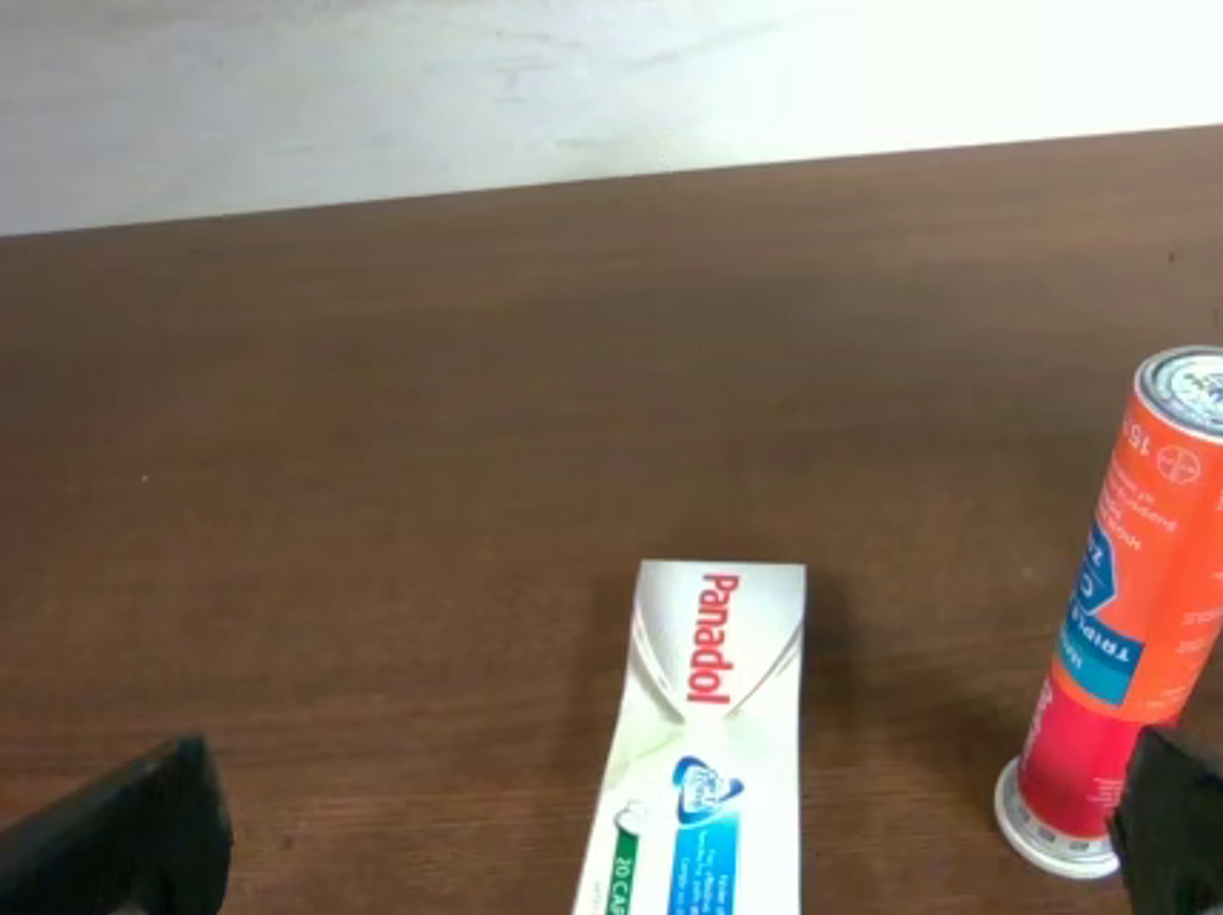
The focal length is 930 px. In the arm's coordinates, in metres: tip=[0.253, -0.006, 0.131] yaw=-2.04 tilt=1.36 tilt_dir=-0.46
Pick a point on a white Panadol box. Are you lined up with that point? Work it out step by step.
White Panadol box: pixel (688, 890)
Going straight down, the gripper lands: below the image
Error right in the image: about -0.007 m
Error up in the image: about 0.047 m
Image right, in the arm's axes = (cos(yaw), sin(yaw)) = (cos(-2.04), sin(-2.04)) = (-0.452, -0.892)
Image up, in the arm's axes = (-sin(yaw), cos(yaw)) = (0.892, -0.452)
Move = error right * image right + error up * image up = -0.007 * (-0.452, -0.892) + 0.047 * (0.892, -0.452) = (0.045, -0.015) m
Goal = tip + move = (0.253, -0.006) + (0.045, -0.015) = (0.298, -0.021) m
Distance to move = sqrt(0.045^2 + (-0.015)^2) = 0.047 m
Lined up (within 0.02 m)? 0.047 >= 0.02, so no
